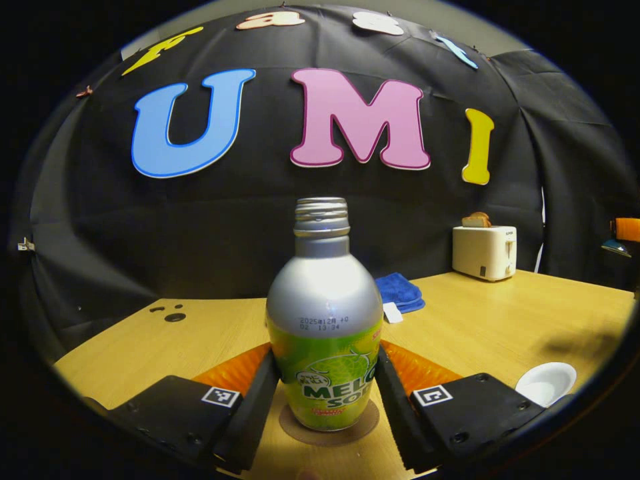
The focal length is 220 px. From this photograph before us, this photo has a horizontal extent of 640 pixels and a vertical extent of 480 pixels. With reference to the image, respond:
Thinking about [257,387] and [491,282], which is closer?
[257,387]

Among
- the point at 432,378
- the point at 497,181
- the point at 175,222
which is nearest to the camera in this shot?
the point at 432,378

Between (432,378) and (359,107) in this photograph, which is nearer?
(432,378)

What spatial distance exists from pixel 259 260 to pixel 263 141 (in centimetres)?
29.5

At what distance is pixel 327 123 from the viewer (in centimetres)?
41.4

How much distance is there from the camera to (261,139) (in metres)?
0.40

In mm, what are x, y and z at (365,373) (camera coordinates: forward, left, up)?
(96, -25, -84)

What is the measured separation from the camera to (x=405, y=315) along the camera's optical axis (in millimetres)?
351

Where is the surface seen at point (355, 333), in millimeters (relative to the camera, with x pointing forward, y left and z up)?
(86, -16, -47)

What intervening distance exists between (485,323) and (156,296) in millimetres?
759

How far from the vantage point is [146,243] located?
15.20 inches

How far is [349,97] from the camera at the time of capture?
16.09 inches

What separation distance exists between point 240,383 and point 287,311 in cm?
5.3

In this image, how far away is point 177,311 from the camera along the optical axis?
0.40 m

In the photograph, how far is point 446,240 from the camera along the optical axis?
0.55 m

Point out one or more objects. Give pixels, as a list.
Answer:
- coaster (331, 437)
- water bottle (325, 314)

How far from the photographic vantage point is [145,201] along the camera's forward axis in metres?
0.36

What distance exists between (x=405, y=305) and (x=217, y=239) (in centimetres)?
42.3
